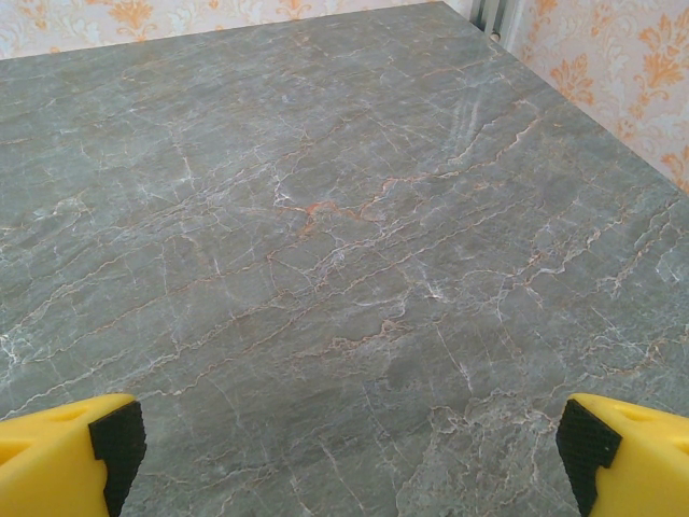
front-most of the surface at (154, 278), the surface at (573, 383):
the surface at (573, 383)
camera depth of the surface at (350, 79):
327mm
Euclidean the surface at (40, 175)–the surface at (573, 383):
308mm
